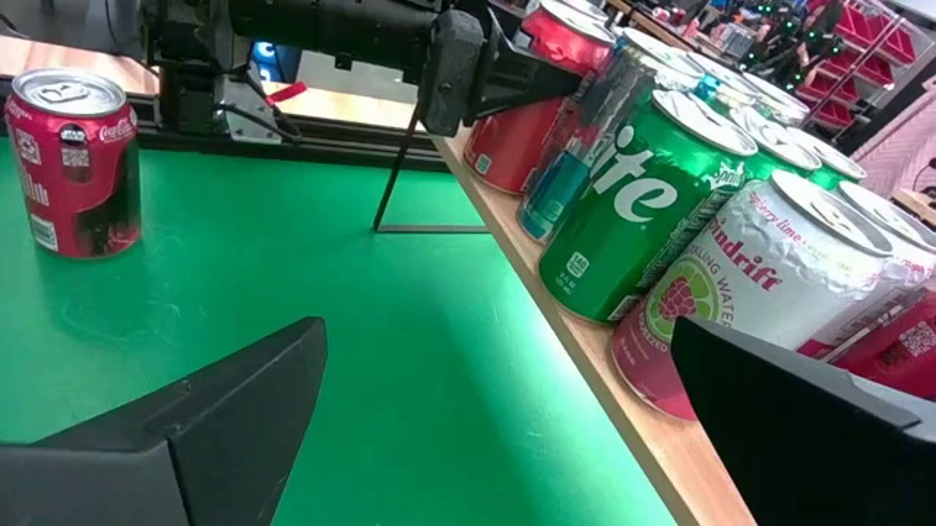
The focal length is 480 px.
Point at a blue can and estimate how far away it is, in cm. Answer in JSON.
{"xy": [544, 209], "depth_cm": 31.3}
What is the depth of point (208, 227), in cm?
41.3
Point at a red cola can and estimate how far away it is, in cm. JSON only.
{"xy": [571, 37], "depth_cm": 28.7}
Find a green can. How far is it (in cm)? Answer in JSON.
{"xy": [667, 167], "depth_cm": 21.4}
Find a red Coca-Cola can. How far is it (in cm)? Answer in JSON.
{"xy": [69, 114], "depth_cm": 27.6}
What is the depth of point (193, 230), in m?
0.41
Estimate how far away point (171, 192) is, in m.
0.42
